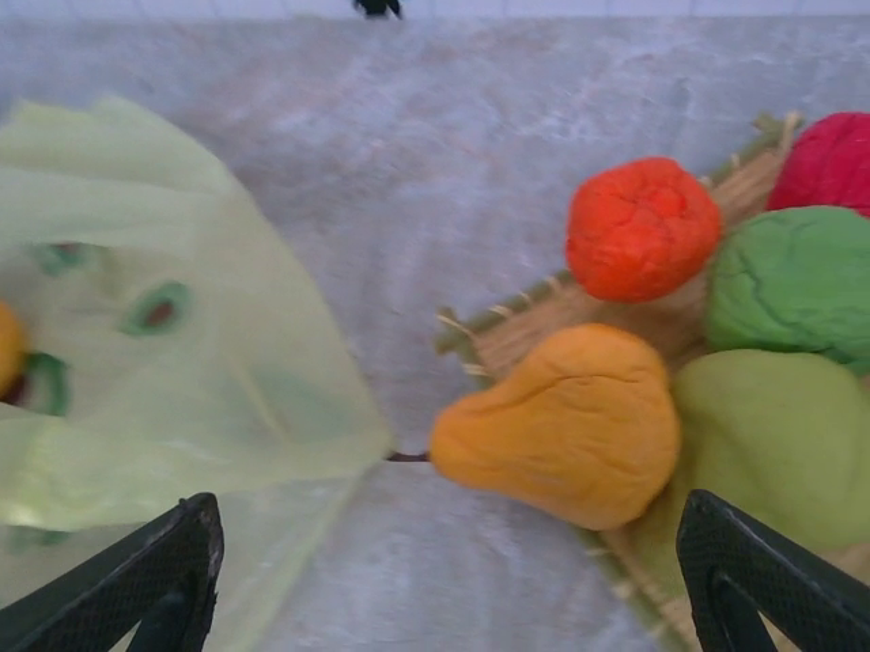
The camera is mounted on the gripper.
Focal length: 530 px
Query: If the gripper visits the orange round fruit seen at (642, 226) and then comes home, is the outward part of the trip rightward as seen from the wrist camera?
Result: yes
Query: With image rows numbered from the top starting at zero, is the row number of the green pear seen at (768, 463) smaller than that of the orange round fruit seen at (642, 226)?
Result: no
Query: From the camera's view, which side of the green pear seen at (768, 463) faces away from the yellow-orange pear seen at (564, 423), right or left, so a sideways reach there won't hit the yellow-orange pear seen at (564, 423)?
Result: right
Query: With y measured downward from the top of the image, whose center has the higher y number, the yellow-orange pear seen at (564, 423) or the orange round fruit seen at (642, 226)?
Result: the yellow-orange pear
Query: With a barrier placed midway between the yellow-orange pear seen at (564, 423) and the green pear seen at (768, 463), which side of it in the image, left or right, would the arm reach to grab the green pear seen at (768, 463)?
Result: right
